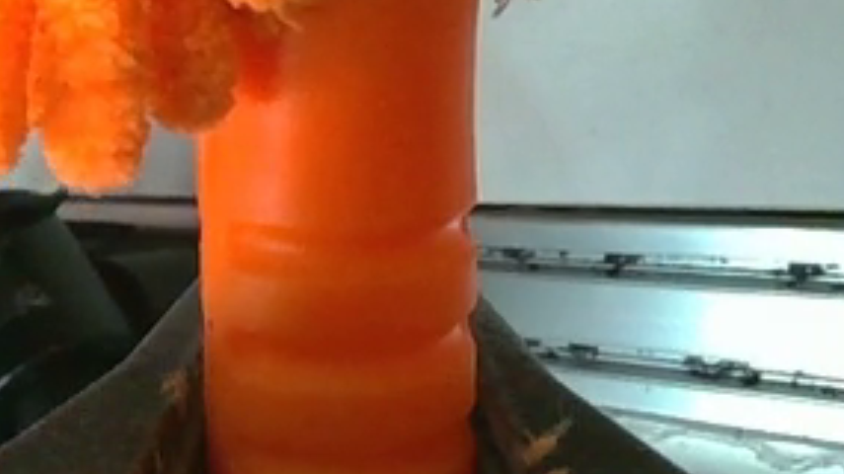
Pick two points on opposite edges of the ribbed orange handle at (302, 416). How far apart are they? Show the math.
Real span ≈ 2.2 cm
Edge pixels: (208, 416), (466, 416)
Span in pixels = 466 - 208 = 258 px
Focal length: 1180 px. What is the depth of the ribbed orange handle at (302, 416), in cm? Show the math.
Distance = focal length × real span / span in pixels = 1180 × 2.2 / 258 = 10.1 cm
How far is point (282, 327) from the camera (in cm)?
9.8
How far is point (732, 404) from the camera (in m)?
0.347
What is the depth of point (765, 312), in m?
0.340
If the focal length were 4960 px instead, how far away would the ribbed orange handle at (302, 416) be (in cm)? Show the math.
Distance = focal length × real span / span in pixels = 4960 × 2.2 / 258 = 42.3 cm
